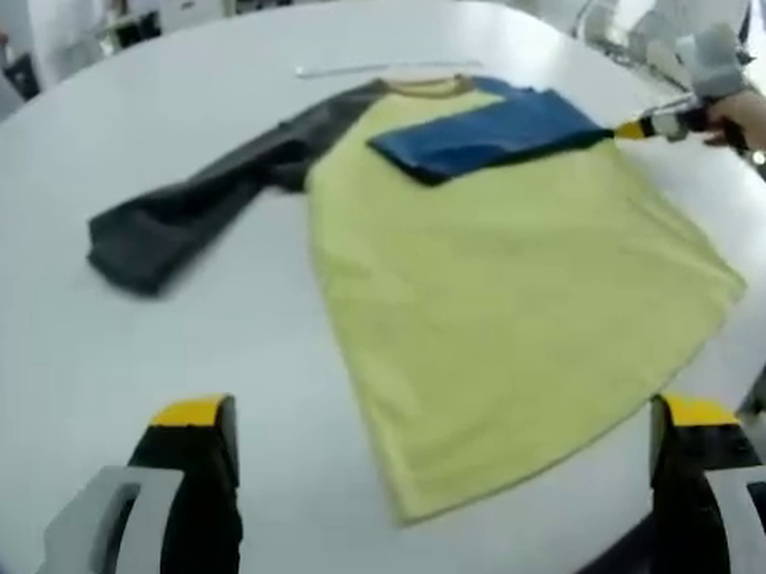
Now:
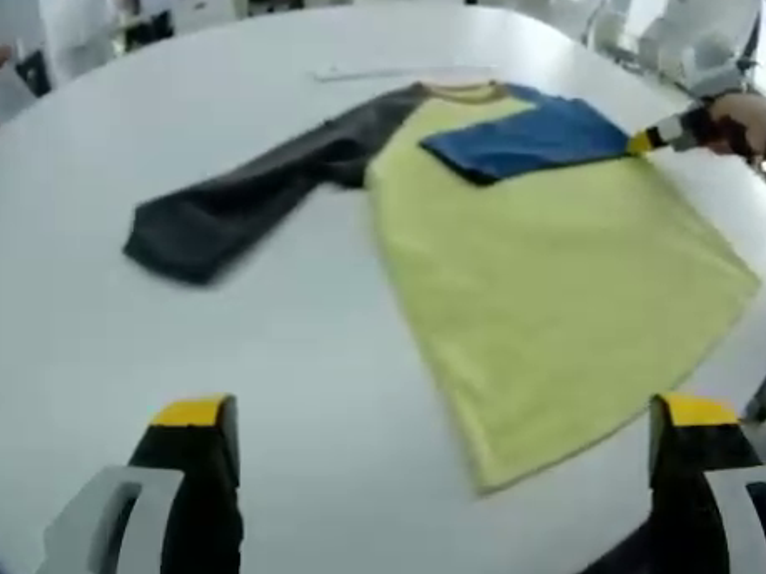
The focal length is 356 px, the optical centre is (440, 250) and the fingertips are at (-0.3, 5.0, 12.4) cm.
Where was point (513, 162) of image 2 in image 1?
[467, 159]
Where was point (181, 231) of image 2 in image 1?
[133, 240]
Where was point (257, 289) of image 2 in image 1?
[206, 297]
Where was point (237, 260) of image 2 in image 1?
[185, 269]
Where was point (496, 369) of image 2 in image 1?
[427, 387]
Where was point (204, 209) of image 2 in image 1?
[154, 217]
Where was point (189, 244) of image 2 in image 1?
[139, 253]
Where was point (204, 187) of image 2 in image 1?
[155, 195]
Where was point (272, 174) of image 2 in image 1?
[217, 180]
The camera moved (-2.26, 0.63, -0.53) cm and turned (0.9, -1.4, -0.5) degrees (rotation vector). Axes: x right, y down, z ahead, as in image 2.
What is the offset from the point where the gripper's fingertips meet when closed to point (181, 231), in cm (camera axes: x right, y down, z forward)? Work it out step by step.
Match in image 1: (133, 240)
Lens distortion: too large to triangulate
Estimated depth ≈ 21.7 cm
Right of the camera ≈ -19.7 cm
Down from the camera ≈ -1.5 cm
From the fingertips = (right, down, depth) - fingertips = (-19.7, -1.5, 21.7) - (-0.3, 5.0, 12.4) = (-19.4, -6.5, 9.3) cm
Would the fingertips close on that exact spot? no
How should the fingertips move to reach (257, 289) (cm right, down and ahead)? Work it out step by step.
Match in image 1: (206, 297)
Lens distortion: too large to triangulate
Estimated depth ≈ 21.2 cm
Right of the camera ≈ -12.1 cm
Down from the camera ≈ 2.6 cm
From the fingertips = (right, down, depth) - fingertips = (-12.1, 2.6, 21.2) - (-0.3, 5.0, 12.4) = (-11.8, -2.4, 8.8) cm
Would the fingertips close on that exact spot? no
